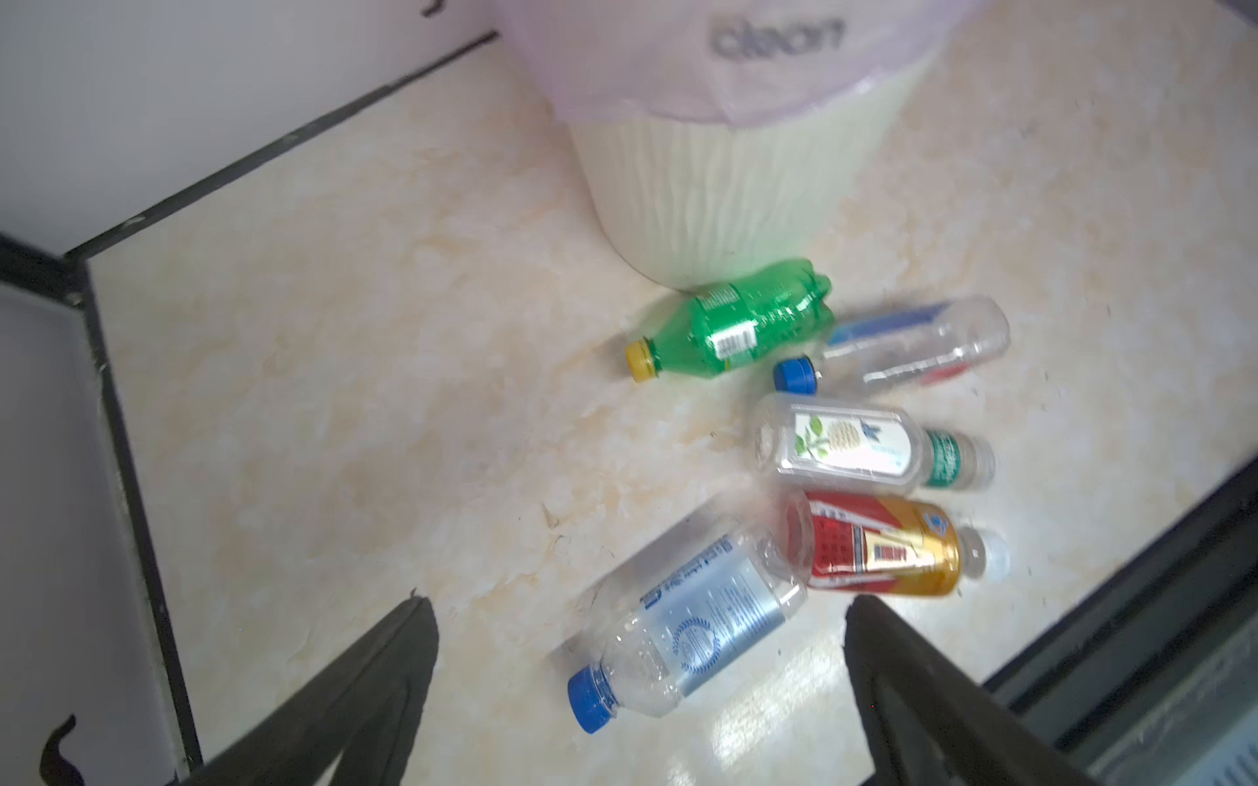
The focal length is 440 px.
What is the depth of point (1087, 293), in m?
0.370
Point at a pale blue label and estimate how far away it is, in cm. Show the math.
Position in the image: (709, 610)
Opposite edges: (658, 650), (759, 574)
Size in pixels = sqrt((759 - 658)^2 + (650 - 574)^2) = 126 px
Real size: about 7.5 cm
Depth = focal length * real size / size in pixels = 440 * 7.5 / 126 = 26.2 cm
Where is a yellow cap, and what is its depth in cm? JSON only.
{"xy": [639, 358], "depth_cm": 32.9}
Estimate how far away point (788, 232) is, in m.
0.306
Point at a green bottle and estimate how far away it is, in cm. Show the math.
Position in the image: (749, 315)
Opposite edges: (628, 363), (830, 286)
Size in pixels = sqrt((830 - 628)^2 + (363 - 286)^2) = 216 px
Real size: about 16.0 cm
Depth = focal length * real size / size in pixels = 440 * 16.0 / 216 = 32.6 cm
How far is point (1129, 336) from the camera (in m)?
0.358
